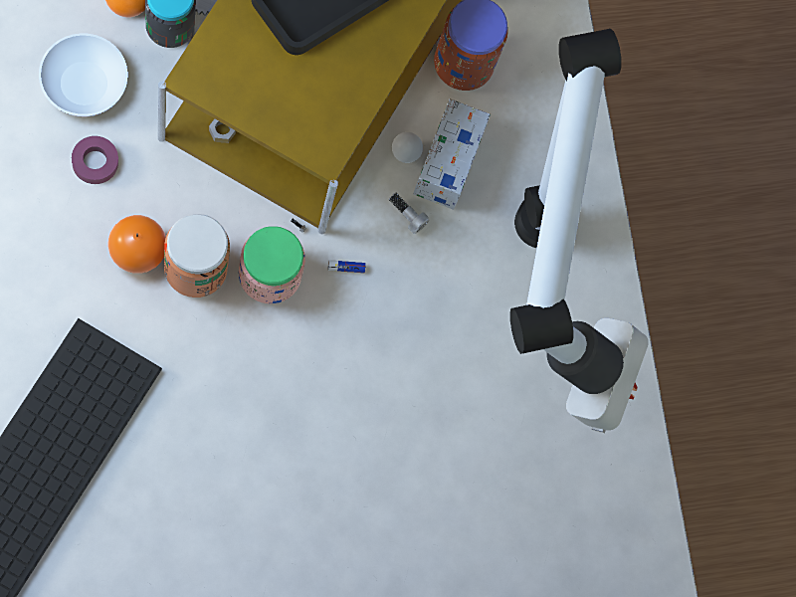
which is deeper the bowl at <83, 75> or the spot at pixel <604, 18>
A. the spot at pixel <604, 18>
B. the bowl at <83, 75>
A
Determine whether the battery at <346, 266> is positioned at a distance of less than 4.2 feet from the camera.
A. Yes
B. No
B
How far would I have to move to get from the bolt at <410, 214> to the spot at pixel <465, 20> in a straight line? No need to be exact.
1 foot.
Give me the range from the camera to the bolt at <410, 214>.
A. 10 feet
B. 6 feet
C. 17 feet
A
What is the distance between the camera and the spot at pixel <424, 497>?
A. 3 feet
B. 9 feet
C. 5 feet
D. 18 feet
B
Need depth of the spot at pixel <465, 20> from the camera.
A. 26 feet
B. 16 feet
C. 10 feet
D. 42 feet
C
Depth to the spot at pixel <327, 247>, please.
A. 10 feet
B. 26 feet
C. 6 feet
D. 16 feet
A
